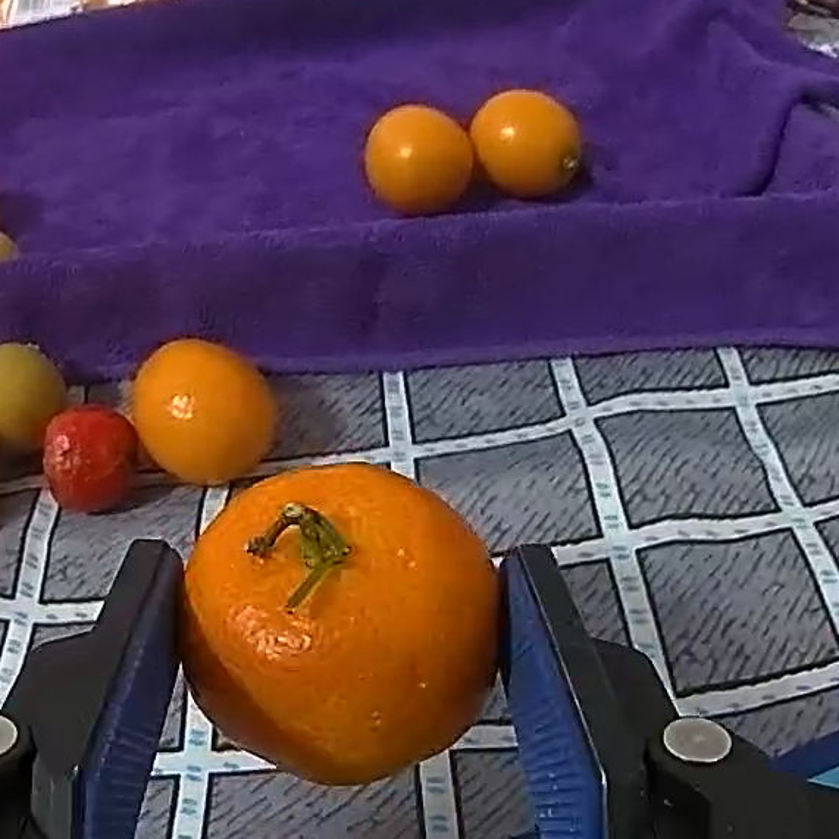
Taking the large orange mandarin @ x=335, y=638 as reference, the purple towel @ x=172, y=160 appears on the left side in the photo.
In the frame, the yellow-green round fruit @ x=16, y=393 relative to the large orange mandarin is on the left.
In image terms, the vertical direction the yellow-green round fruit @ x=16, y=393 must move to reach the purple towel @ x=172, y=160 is up.
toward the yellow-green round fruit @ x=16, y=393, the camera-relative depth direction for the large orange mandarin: farther
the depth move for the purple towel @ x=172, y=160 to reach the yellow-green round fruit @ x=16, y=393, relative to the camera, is closer
